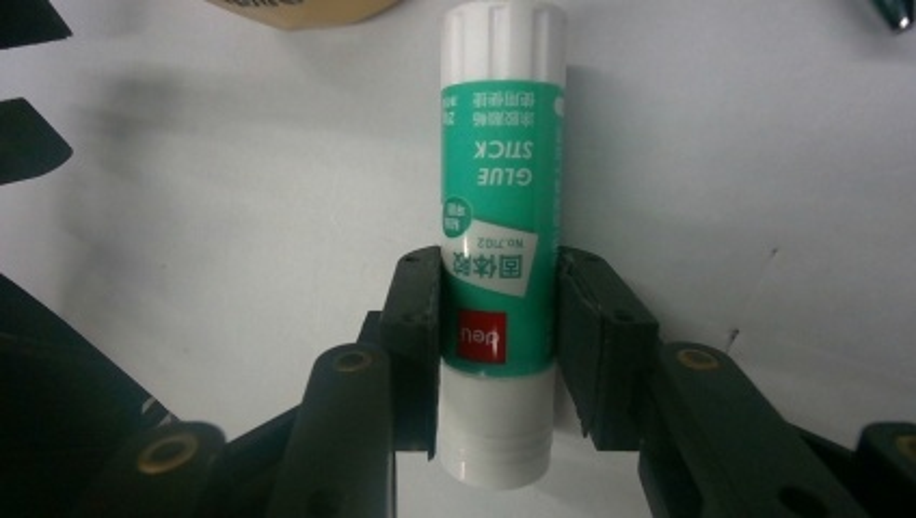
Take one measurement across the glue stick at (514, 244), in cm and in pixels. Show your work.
Actual size ~ 1.9 cm
Edges: (443, 244), (556, 245)
Apparent size = sqrt((556 - 443)**2 + (245 - 244)**2) = 113 px
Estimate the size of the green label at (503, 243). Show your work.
Actual size ~ 4.9 cm
Edges: (503, 80), (503, 374)
Apparent size = 374 - 80 = 294 px
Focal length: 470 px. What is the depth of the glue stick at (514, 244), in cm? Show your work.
Depth = focal length * actual size / apparent size = 470 * 1.9 / 113 = 7.9 cm
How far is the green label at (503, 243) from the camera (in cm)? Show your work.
Depth = focal length * actual size / apparent size = 470 * 4.9 / 294 = 7.8 cm
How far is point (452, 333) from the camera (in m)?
0.085
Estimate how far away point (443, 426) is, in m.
0.090
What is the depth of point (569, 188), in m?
0.107
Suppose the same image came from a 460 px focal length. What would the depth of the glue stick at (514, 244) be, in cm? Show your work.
Depth = focal length * actual size / apparent size = 460 * 1.9 / 113 = 7.7 cm
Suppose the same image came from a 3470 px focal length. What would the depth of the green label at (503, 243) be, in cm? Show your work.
Depth = focal length * actual size / apparent size = 3470 * 4.9 / 294 = 57.8 cm
